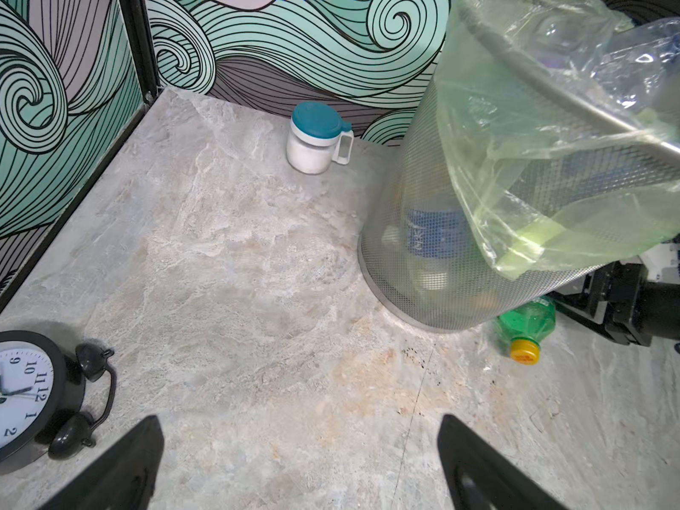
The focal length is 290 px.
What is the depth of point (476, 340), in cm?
40.3
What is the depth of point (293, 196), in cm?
47.6
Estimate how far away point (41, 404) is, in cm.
24.4
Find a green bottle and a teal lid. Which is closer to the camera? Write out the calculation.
Green bottle: pixel (528, 323), depth ≈ 37.8 cm
Teal lid: pixel (316, 117), depth ≈ 46.1 cm
Compare the depths: 37.8 < 46.1
Closer to the camera: green bottle
